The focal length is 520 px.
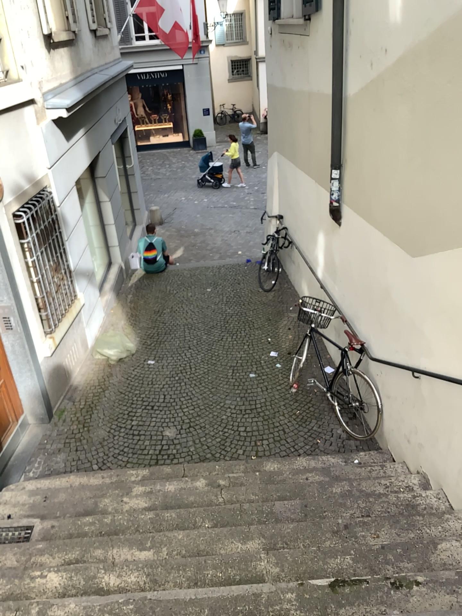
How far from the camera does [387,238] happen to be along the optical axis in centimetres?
412

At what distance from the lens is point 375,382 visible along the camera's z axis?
4.75 metres

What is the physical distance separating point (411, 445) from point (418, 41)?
284 centimetres

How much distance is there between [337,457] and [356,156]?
106 inches

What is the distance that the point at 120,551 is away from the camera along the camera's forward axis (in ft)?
10.4

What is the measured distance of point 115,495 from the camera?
4.07 m

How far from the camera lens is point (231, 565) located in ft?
9.31

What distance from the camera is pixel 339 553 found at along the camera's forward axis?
2.86 meters

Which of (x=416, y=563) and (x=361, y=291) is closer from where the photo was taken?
(x=416, y=563)

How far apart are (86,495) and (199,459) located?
1.16 m

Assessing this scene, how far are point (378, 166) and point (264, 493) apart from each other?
269 cm

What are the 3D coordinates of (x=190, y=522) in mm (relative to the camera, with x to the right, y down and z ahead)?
(-266, 1474, 3439)

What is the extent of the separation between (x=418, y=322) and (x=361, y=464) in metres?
1.34

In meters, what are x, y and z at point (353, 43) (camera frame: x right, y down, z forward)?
(1.07, -2.22, 4.43)

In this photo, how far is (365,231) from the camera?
15.1 feet

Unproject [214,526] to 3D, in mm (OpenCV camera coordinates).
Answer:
(-102, 1455, 3322)

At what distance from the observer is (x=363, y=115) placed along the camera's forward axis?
4.36m

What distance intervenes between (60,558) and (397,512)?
2117mm

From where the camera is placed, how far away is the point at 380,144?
4.03 meters
